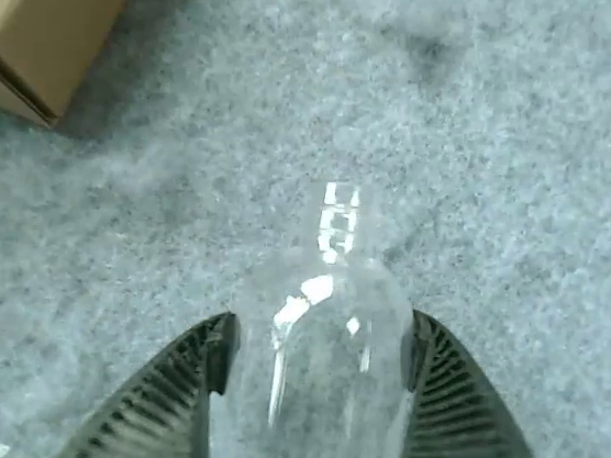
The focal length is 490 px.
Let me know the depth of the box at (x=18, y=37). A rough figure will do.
12 cm

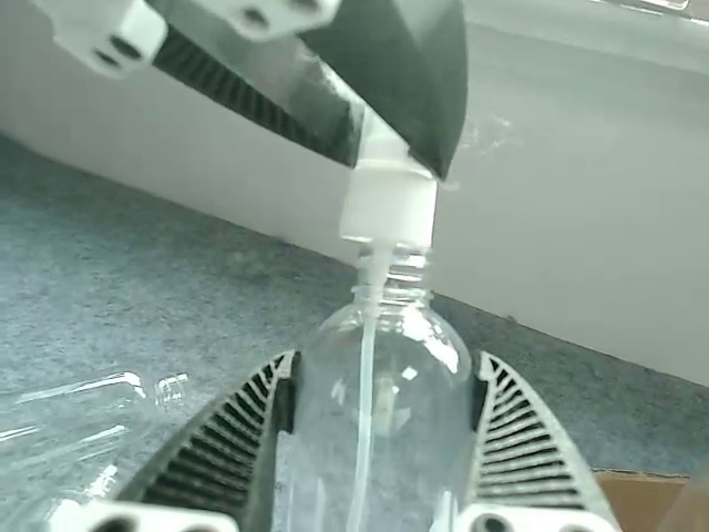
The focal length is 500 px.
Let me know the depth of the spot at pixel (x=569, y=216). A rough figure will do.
42 cm

